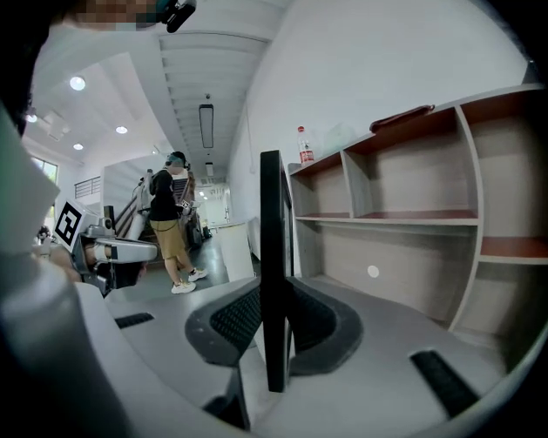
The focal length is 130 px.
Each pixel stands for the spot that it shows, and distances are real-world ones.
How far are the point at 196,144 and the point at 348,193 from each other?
11.954 feet

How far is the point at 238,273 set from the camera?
1.32 metres

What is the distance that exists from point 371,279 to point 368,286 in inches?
1.49

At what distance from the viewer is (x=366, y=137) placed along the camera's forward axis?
262 mm

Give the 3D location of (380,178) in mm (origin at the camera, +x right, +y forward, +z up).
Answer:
(354, 357, 131)

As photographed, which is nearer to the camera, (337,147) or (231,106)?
(337,147)

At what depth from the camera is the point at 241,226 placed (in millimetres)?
1343

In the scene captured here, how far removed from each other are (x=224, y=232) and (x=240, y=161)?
62.82 inches

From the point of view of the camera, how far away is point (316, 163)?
18.05 inches

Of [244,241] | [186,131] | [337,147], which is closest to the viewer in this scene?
[337,147]

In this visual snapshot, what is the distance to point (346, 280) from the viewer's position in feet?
1.79

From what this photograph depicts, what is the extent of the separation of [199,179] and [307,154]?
441.1 cm

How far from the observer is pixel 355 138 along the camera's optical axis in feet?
1.11

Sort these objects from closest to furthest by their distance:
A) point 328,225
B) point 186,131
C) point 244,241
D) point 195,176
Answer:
point 328,225, point 244,241, point 186,131, point 195,176

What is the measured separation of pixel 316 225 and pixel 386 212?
1.196 feet

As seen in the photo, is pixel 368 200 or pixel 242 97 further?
pixel 242 97

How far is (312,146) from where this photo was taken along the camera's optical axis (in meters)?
0.61

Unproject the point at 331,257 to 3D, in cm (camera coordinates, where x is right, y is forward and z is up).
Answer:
(29.0, 62.2, -19.5)

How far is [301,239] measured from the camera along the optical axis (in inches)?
25.76

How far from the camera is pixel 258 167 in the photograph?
1.46 metres

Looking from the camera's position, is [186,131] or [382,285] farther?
[186,131]

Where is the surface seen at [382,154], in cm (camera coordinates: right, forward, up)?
(35.2, 32.9, 20.7)

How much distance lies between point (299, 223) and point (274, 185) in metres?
0.56
